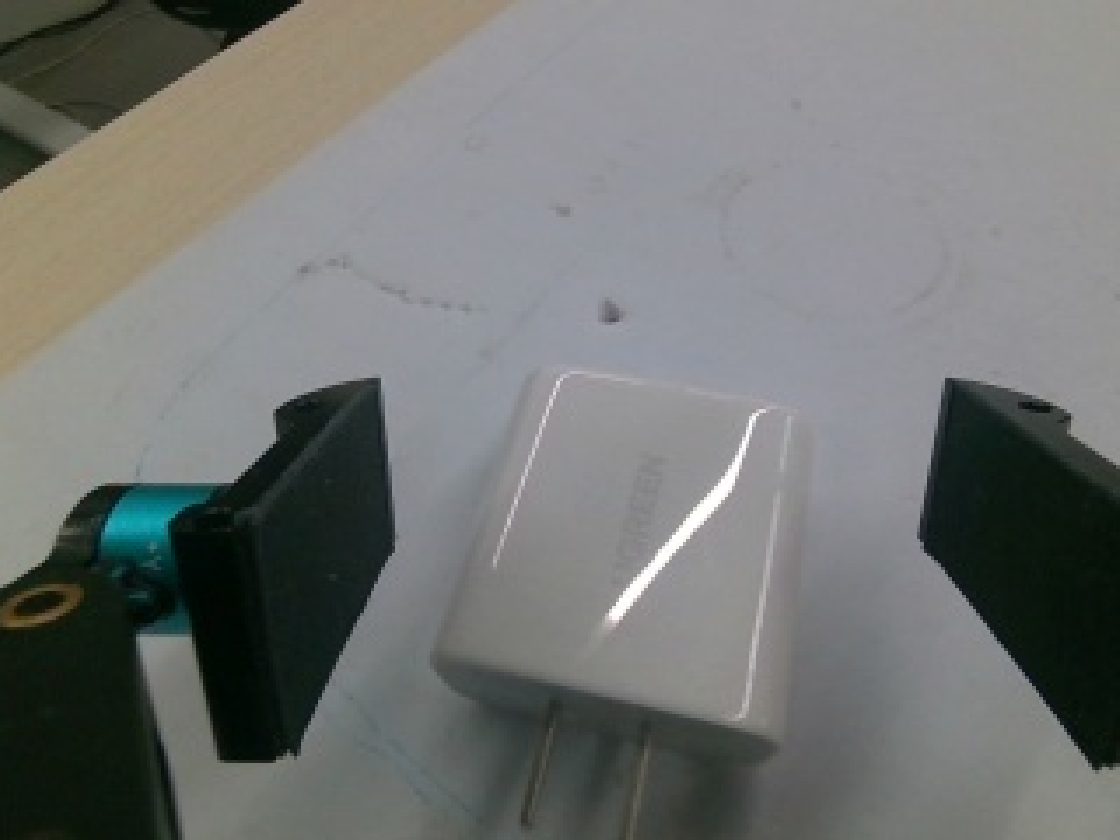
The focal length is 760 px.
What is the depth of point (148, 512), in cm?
7.7
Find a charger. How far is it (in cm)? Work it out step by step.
Position in the image: (621, 617)
Edges: (459, 587), (794, 623)
Apparent size = √((794 - 459)² + (623 - 587)²) = 337 px
Real size ≈ 4.5 cm
Depth = focal length · real size / apparent size = 760 · 4.5 / 337 = 10.1 cm
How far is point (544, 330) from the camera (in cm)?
15.9
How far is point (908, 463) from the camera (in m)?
0.141
